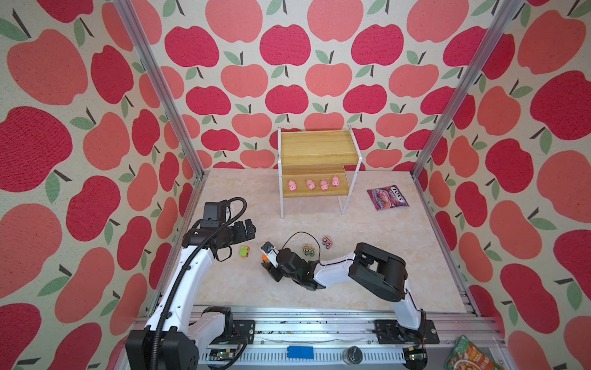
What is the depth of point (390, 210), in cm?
107.3
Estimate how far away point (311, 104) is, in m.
0.992
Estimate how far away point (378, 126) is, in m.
1.073
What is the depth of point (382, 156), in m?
1.198
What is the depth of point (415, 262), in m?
0.910
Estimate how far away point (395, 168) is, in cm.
126.1
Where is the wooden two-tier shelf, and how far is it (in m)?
(312, 164), 0.800 m
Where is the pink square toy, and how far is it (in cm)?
(311, 185), 93.4 cm
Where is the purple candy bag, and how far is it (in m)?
(382, 198), 1.087 m
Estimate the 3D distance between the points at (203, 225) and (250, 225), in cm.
16.2
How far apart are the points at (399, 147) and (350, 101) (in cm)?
38.1
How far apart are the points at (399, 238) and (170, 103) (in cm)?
113.1
